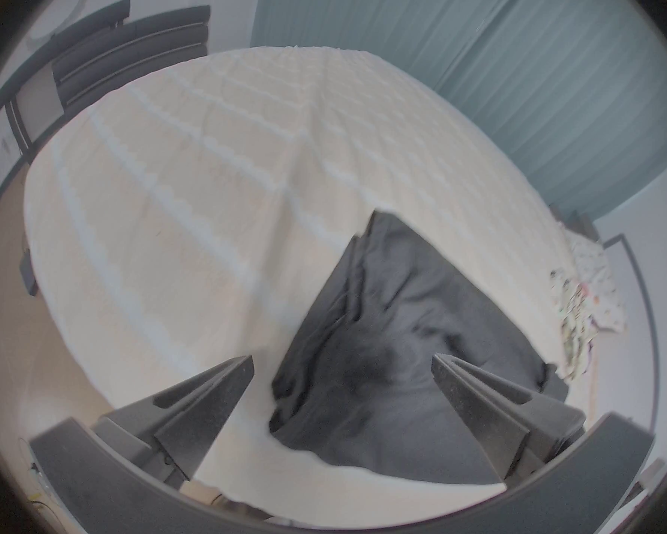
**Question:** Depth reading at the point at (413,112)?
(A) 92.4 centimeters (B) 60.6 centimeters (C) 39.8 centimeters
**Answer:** (C)

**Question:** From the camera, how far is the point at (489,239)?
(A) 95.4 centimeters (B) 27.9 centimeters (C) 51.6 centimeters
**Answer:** (B)

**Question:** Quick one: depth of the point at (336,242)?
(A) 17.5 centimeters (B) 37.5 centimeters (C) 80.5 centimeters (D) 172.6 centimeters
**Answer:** (A)

